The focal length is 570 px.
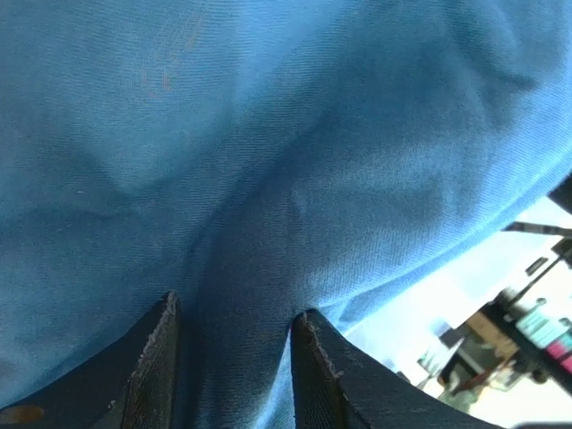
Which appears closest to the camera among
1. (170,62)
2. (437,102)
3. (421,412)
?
(421,412)

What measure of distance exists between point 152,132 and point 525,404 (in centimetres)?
444.7

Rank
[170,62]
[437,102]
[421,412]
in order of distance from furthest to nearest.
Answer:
[437,102]
[170,62]
[421,412]

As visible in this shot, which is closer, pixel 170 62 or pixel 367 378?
pixel 367 378

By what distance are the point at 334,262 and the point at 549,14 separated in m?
0.086

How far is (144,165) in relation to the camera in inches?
5.02

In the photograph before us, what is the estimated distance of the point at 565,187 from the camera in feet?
1.501

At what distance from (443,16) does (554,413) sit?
4.367 m

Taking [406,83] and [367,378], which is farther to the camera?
[406,83]

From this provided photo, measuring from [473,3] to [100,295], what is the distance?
116 millimetres

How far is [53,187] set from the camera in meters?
0.125

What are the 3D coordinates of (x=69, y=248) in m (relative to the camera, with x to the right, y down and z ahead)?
(-0.051, 0.008, 0.128)

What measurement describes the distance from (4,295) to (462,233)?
112 millimetres

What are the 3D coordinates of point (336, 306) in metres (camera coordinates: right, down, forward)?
(0.012, 0.023, 0.139)

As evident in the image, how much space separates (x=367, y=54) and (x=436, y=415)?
0.096 m

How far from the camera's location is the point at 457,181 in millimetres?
141

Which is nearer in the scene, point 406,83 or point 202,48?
point 202,48

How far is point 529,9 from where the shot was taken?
149mm

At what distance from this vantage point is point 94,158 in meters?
0.123

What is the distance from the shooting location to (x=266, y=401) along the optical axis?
132mm

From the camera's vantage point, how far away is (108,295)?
5.20 inches

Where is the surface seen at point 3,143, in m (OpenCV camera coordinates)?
(-0.062, -0.015, 0.118)

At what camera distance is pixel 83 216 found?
129 millimetres
